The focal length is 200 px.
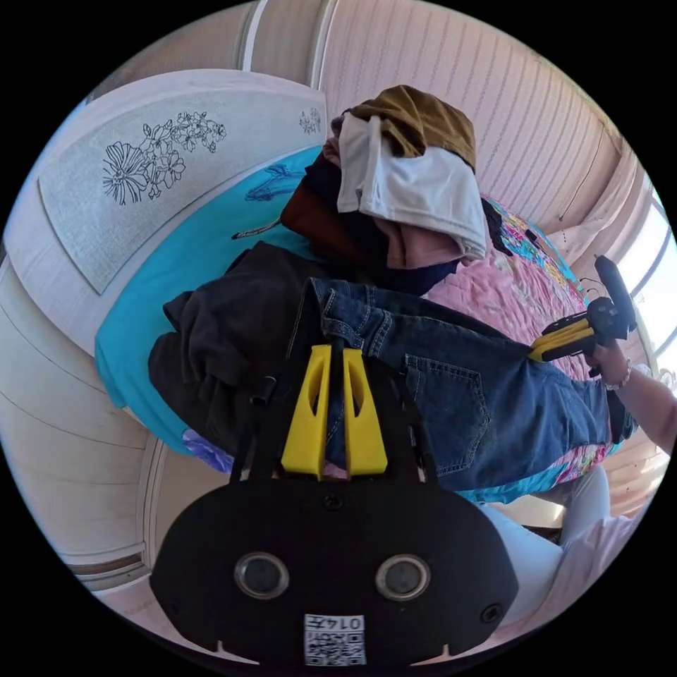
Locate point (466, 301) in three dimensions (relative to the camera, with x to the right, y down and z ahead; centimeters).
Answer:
(30.9, -11.0, 43.5)

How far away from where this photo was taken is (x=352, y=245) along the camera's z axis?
33.6 cm

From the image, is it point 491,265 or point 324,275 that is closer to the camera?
point 324,275

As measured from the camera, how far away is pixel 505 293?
480 mm

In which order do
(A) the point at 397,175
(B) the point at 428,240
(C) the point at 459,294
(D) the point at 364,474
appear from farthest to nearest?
1. (C) the point at 459,294
2. (B) the point at 428,240
3. (A) the point at 397,175
4. (D) the point at 364,474

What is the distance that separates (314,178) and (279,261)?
19.1cm

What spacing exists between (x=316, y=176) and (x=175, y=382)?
0.45m

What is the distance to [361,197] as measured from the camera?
0.22 metres

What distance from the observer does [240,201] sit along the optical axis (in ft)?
1.72

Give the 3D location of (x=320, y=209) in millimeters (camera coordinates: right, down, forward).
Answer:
(-45, -268, 339)

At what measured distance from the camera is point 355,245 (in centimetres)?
33.3

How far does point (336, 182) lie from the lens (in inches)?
11.88

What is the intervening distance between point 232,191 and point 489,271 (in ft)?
3.11

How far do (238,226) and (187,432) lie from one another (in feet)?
1.72

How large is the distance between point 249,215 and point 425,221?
525 millimetres

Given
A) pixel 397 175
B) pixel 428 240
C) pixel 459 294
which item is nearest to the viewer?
pixel 397 175

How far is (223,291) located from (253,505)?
12.36 inches

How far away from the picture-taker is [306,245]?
1.374 ft

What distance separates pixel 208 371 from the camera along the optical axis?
0.708 ft

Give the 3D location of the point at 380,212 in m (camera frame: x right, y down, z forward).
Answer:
(0.050, -0.179, 0.230)

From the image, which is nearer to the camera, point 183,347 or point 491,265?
point 183,347

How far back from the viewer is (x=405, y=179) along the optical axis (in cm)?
20.9
